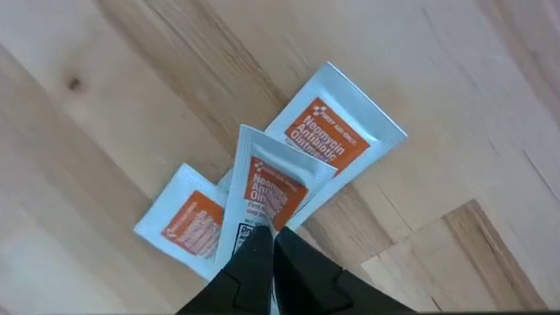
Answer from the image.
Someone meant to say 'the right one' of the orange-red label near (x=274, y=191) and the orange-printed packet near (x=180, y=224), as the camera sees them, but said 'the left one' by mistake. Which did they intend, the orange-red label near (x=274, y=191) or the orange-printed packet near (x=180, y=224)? the orange-red label
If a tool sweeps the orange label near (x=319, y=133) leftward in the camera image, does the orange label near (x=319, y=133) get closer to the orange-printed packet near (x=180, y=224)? yes
